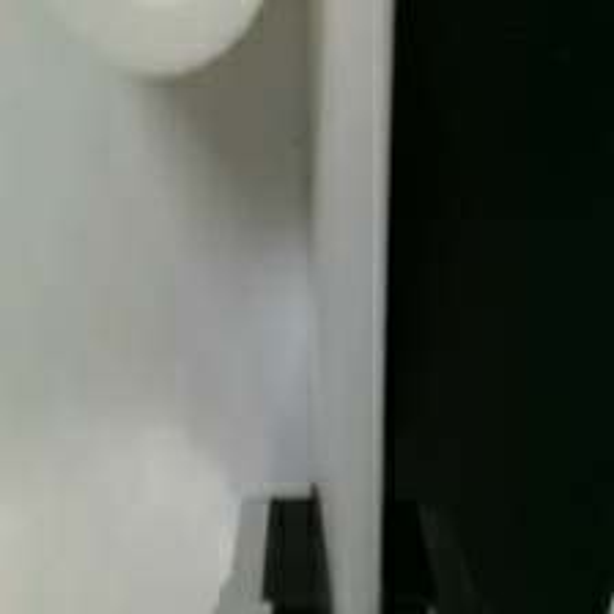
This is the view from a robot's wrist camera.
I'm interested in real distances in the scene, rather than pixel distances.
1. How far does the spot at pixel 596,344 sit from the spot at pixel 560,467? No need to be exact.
roughly 2 cm
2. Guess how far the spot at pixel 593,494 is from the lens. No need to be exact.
roughly 11 cm
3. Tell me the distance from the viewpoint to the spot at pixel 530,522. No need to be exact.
roughly 11 cm
